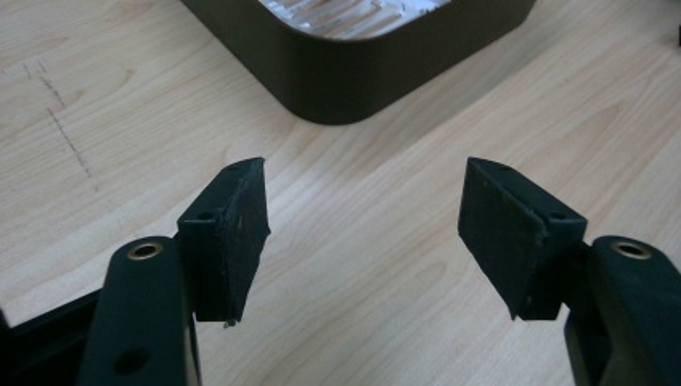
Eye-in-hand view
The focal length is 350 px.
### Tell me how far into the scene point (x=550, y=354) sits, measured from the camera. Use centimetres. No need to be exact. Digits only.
17

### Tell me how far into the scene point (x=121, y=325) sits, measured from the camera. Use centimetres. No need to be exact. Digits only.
5

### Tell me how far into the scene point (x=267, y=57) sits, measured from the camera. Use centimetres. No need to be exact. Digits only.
21

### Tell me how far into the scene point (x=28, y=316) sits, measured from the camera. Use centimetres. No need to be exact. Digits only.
16

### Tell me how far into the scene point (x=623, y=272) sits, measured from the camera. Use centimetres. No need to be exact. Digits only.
6

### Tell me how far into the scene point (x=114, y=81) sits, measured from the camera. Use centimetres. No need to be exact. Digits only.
23

